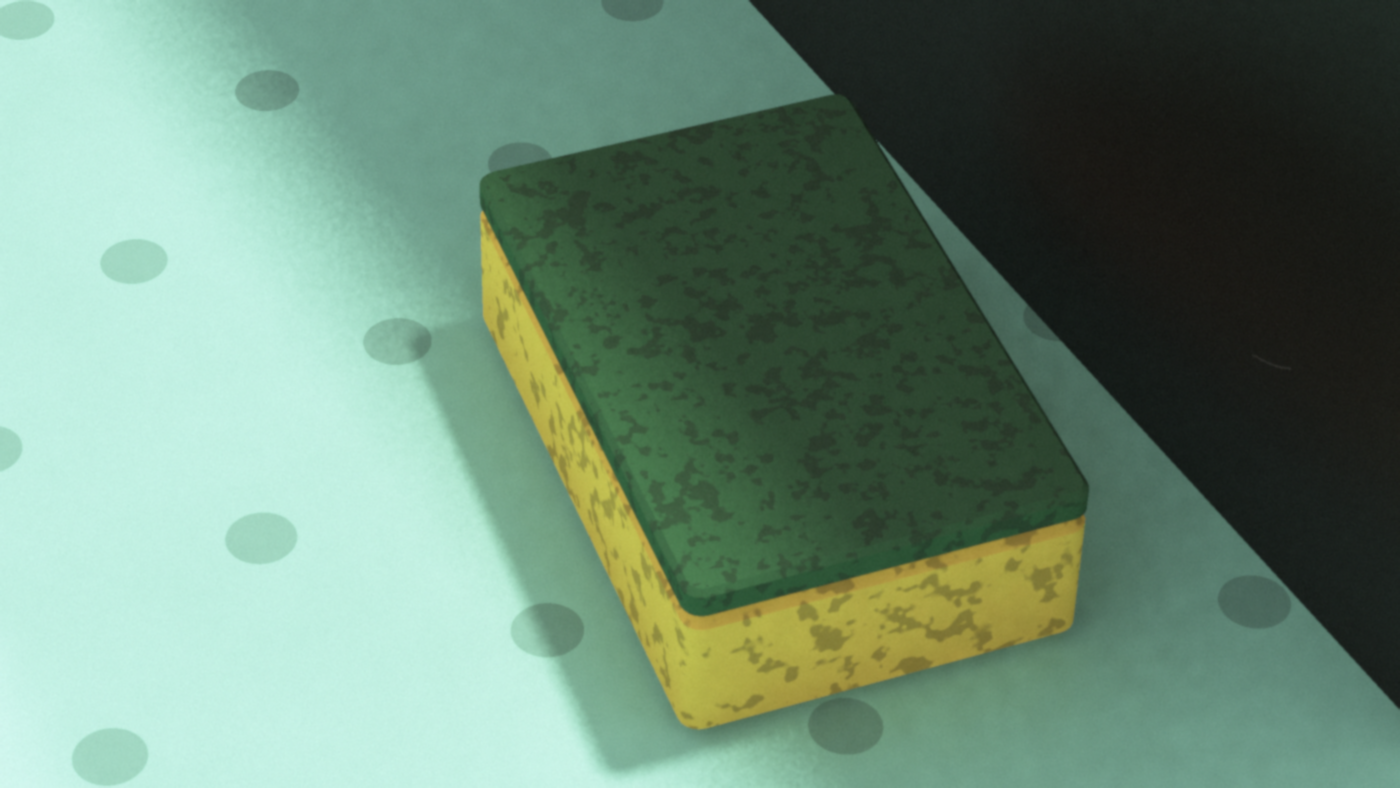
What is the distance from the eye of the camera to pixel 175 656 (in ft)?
2.027

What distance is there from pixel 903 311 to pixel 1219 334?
50 mm

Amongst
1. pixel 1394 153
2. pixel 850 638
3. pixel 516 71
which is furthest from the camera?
pixel 516 71

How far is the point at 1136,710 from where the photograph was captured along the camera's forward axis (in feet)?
2.012

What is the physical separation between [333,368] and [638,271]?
61 millimetres

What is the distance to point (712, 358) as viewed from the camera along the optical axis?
62.1 cm

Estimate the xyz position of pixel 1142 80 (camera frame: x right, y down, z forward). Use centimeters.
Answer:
(6.9, -4.9, 61.8)

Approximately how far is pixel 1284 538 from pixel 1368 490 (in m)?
0.030

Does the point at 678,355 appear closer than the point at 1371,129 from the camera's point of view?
No

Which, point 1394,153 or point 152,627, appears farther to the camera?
point 152,627

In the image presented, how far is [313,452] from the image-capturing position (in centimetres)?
65.1

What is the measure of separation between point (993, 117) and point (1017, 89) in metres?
0.012

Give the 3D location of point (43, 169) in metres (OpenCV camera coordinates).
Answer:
(-0.116, -0.040, 0.700)

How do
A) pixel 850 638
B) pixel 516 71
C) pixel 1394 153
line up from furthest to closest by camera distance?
pixel 516 71 > pixel 850 638 > pixel 1394 153

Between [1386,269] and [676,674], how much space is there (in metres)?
0.123

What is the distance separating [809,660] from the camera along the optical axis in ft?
1.983

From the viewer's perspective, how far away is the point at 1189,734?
0.610m

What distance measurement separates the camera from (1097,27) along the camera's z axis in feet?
2.052

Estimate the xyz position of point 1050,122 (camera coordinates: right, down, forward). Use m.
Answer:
(0.057, -0.044, 0.650)

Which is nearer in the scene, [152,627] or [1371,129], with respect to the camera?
[1371,129]

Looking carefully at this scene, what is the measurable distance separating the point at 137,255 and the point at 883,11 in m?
0.136

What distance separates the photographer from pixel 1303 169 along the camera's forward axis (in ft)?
1.920

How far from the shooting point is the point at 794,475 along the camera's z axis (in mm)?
603
